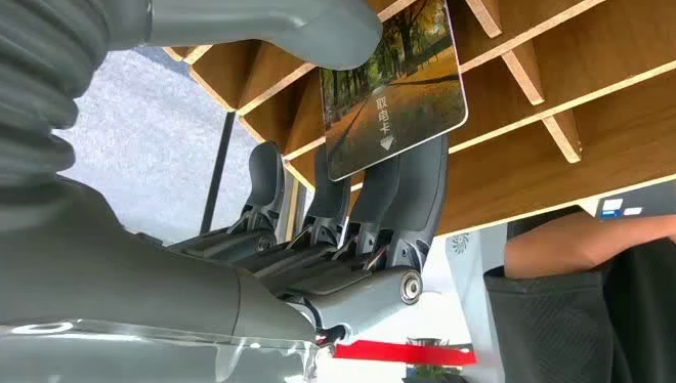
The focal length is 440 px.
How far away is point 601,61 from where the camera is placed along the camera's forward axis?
0.398 feet

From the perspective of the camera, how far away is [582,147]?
0.468 feet

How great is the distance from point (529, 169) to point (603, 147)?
0.025m

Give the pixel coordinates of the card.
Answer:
(393, 86)

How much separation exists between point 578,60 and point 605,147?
31 mm

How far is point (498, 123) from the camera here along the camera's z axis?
139mm

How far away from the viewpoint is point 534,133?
15.8 cm

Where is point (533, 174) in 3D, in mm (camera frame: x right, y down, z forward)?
(70, -6, 152)

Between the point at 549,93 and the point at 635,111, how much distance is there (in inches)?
1.35

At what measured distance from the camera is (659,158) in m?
0.125

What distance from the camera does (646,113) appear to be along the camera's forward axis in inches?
5.25

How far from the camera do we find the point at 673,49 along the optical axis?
10.9cm

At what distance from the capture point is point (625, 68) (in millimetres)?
116

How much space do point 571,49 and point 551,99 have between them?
0.71 inches

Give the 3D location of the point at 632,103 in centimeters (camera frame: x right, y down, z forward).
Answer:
(9.8, -2.9, 13.8)
